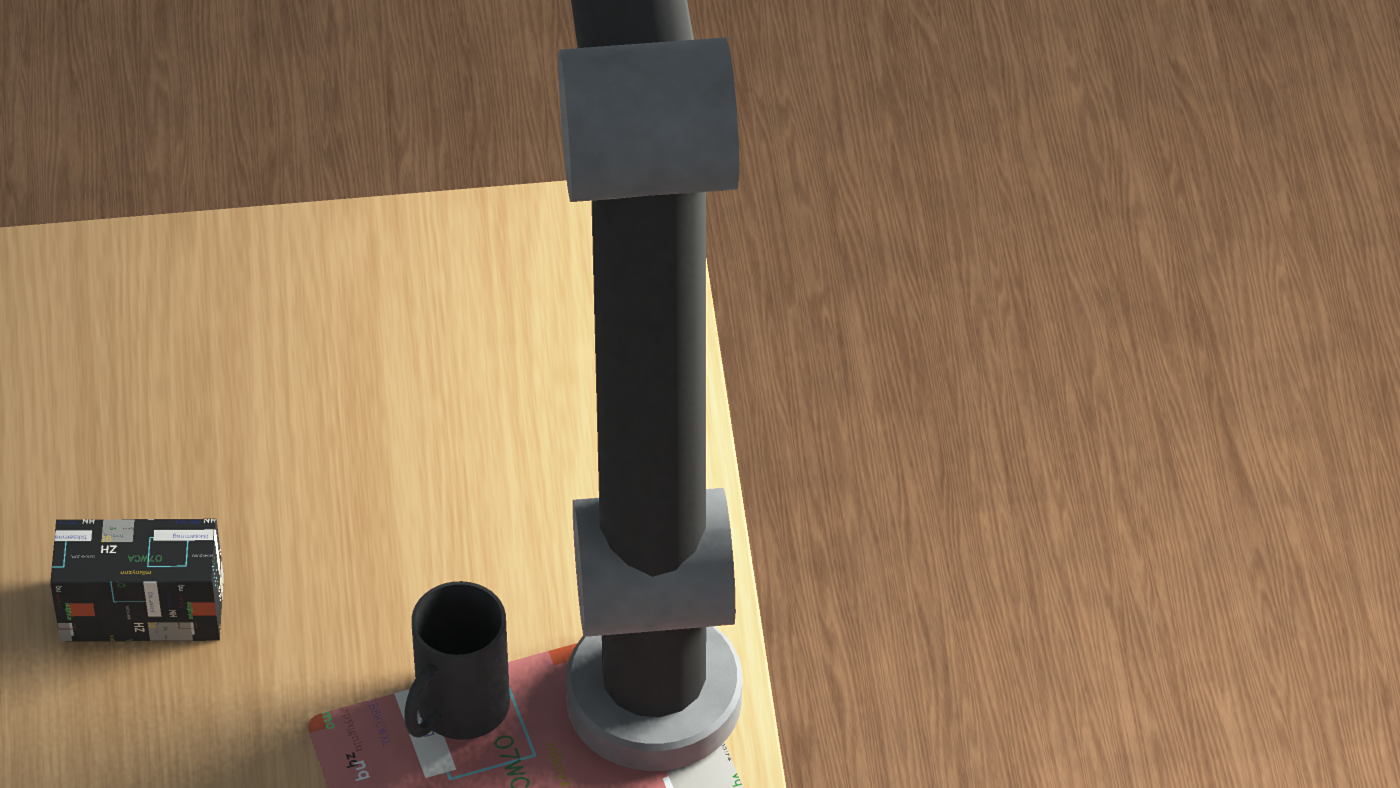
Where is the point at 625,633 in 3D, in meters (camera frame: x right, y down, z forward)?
(-0.055, 0.178, 3.549)

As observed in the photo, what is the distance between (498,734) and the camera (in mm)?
3682

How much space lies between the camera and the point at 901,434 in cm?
487.6

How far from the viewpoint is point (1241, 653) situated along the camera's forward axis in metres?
4.71

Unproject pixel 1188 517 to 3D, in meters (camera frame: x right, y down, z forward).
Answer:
(0.492, 0.124, 4.811)

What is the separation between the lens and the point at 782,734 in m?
4.64

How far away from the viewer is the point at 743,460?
4.85 meters

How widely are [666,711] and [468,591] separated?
177 mm

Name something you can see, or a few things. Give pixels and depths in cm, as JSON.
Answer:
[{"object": "mug", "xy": [458, 662], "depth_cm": 359.9}]

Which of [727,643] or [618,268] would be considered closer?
[618,268]

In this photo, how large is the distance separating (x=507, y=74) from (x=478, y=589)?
1.62m

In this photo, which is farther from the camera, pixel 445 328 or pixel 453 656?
pixel 445 328

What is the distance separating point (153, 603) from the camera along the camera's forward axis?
3.70 meters

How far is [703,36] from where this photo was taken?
5220 millimetres

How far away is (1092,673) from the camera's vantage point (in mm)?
4691

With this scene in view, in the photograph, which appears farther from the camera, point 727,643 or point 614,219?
point 727,643

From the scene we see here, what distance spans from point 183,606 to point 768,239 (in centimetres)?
145.4

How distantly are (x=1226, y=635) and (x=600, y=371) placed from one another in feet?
4.89
